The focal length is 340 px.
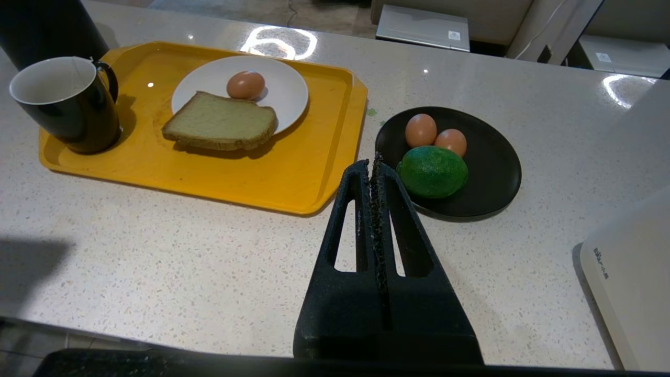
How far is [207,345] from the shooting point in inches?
12.84

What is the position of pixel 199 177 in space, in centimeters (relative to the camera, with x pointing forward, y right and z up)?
(44.1, -18.0, 1.7)

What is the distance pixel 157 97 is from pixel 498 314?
0.561 metres

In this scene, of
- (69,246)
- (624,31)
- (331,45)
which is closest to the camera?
(69,246)

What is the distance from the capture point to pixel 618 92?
0.598 meters

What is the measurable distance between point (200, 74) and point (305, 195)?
28.3cm

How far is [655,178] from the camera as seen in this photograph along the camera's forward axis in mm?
482

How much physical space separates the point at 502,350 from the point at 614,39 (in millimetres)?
2121

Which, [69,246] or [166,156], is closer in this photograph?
[69,246]

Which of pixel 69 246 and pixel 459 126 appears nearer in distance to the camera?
pixel 69 246

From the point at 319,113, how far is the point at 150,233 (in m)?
0.288

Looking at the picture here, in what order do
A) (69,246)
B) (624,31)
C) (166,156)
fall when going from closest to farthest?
(69,246)
(166,156)
(624,31)

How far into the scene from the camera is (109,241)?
38.5 cm

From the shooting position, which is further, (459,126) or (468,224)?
(459,126)

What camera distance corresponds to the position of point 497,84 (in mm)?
593

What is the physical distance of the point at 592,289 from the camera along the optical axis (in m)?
0.359

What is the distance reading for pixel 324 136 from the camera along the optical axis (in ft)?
1.630

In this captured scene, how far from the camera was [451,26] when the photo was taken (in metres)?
1.756

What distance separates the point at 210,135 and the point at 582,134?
0.562 metres

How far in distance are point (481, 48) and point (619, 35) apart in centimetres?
66.8

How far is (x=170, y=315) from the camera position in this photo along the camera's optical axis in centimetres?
34.1

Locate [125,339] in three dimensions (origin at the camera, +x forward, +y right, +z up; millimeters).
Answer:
(329, -206, -146)

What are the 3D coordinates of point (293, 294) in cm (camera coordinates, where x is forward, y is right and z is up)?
(35.9, -4.5, -11.0)
